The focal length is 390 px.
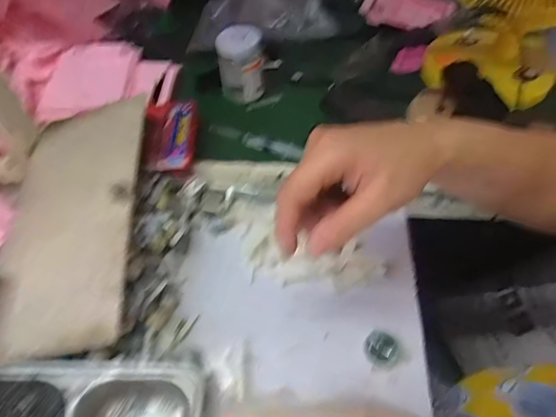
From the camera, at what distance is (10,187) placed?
50.7 centimetres

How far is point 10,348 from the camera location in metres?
0.350

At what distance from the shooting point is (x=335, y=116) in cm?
59.0

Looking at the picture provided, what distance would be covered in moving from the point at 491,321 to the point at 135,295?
0.783m

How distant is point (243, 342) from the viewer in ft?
1.278

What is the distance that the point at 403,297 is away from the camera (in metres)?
0.412

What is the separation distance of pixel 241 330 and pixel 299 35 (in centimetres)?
53.5

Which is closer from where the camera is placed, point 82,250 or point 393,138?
point 393,138

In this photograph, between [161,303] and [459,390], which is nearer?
[161,303]

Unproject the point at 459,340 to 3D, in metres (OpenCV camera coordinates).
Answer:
(0.436, 0.318, 0.937)

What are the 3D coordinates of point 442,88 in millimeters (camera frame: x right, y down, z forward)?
(241, -176, 578)

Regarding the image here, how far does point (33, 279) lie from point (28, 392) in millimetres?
97

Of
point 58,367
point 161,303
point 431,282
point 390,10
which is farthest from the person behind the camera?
point 431,282

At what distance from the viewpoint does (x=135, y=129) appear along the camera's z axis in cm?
43.6

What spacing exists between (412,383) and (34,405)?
12.97 inches

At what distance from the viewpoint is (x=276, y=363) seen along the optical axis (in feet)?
1.224

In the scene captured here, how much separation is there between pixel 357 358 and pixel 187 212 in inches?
9.69

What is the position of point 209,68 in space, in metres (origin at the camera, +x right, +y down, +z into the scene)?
(-0.120, -0.246, 0.691)

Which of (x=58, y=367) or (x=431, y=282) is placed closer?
(x=58, y=367)

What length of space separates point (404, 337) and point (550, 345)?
53.2cm

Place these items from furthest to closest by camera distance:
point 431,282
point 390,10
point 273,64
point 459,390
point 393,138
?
1. point 431,282
2. point 390,10
3. point 273,64
4. point 459,390
5. point 393,138

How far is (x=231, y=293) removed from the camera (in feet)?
1.395

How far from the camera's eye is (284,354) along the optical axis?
38.0cm
